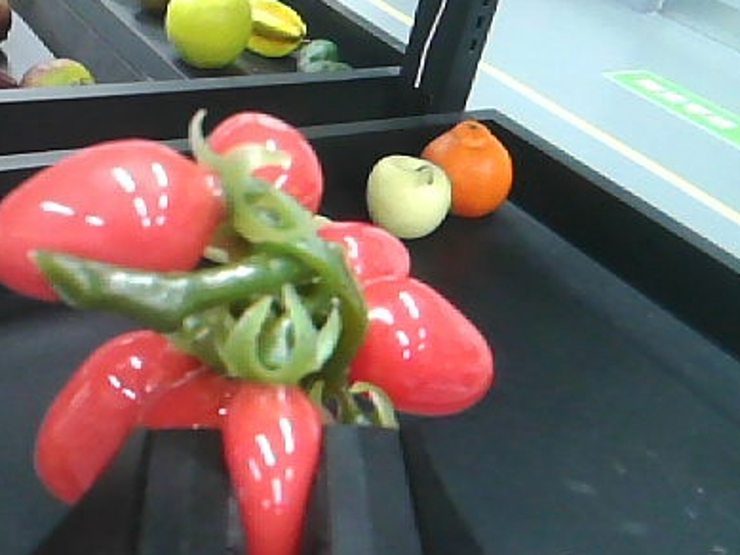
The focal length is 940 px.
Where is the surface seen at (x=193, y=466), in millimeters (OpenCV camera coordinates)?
(-20, 22, 106)

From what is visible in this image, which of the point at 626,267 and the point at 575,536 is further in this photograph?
the point at 626,267

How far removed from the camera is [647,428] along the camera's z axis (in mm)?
761

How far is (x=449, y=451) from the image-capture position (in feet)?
2.241

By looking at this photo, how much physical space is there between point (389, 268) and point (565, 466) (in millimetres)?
560

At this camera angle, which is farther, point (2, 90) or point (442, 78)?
point (442, 78)

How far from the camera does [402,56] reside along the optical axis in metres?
1.174

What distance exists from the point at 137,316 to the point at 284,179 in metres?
0.033

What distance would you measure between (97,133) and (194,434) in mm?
839

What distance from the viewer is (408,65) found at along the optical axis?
1072 millimetres

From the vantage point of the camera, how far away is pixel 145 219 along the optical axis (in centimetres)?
12.9

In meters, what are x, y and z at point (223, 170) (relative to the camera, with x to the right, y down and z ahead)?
(-0.022, -0.016, 0.140)

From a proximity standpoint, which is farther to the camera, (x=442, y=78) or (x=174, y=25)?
(x=174, y=25)

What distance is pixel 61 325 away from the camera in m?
0.702

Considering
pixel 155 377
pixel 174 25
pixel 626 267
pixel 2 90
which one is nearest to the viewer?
pixel 155 377

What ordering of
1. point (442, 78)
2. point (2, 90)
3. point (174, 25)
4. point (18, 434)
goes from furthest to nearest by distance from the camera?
point (174, 25) → point (442, 78) → point (2, 90) → point (18, 434)

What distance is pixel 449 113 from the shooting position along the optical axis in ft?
3.484

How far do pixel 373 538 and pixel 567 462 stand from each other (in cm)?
63.5

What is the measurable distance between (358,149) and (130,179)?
0.841m

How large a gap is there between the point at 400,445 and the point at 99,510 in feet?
0.118

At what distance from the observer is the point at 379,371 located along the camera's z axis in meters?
0.154

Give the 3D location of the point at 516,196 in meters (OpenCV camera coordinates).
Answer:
(0.160, -0.090, 1.051)

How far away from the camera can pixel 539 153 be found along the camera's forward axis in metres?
1.022
